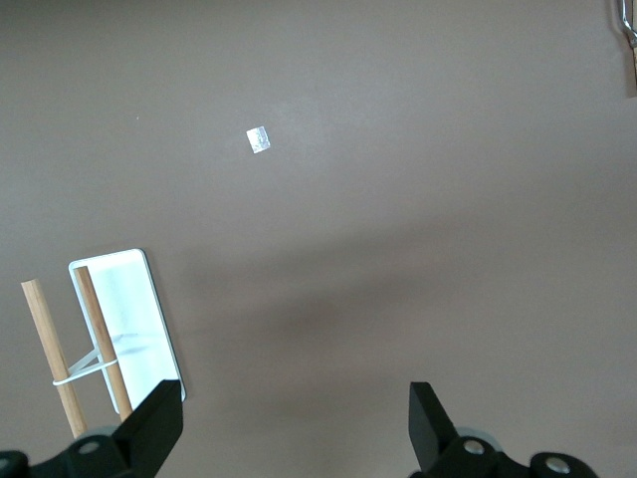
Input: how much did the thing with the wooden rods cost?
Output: can't tell from the photo
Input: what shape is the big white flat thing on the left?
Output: rectangle with rounded corners
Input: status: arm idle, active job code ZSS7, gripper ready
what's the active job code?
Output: the active job code is ZSS7.
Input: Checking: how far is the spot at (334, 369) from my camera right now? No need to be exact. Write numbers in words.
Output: fifty-seven centimetres
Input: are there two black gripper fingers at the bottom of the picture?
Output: yes, there are two
